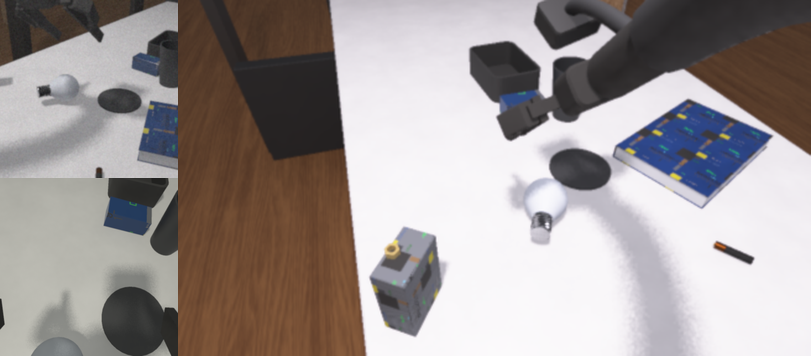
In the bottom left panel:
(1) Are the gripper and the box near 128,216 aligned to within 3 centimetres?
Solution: No
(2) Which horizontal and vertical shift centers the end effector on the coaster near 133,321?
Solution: 5.4 centimetres to the right and 8.3 centimetres down
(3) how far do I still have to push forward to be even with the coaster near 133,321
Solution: 11.8 centimetres
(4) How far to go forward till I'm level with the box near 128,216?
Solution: 20.2 centimetres
